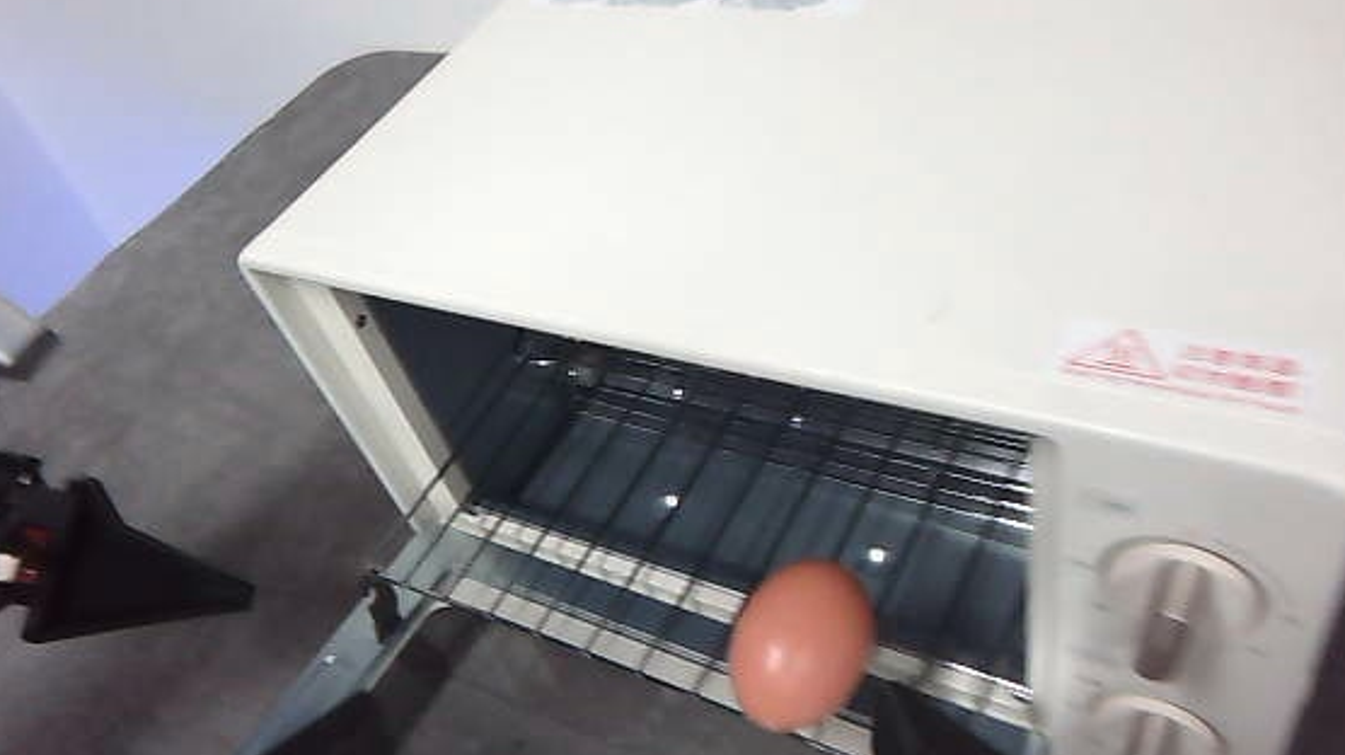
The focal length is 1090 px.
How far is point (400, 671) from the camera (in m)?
0.517
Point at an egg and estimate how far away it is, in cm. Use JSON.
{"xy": [804, 635], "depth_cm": 36.5}
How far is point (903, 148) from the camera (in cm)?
34.1
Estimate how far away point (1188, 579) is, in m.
0.261
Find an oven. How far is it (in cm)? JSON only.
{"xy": [963, 289], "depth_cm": 29.1}
